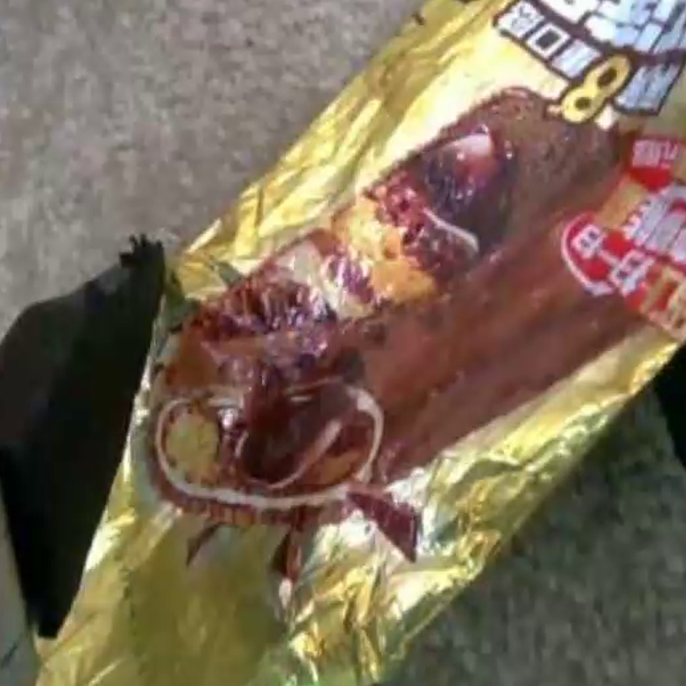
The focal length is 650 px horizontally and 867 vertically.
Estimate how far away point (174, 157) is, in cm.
13.4
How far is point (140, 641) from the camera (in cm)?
11.0
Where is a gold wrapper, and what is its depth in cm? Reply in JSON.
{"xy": [416, 319], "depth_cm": 11.0}
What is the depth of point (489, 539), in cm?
9.7
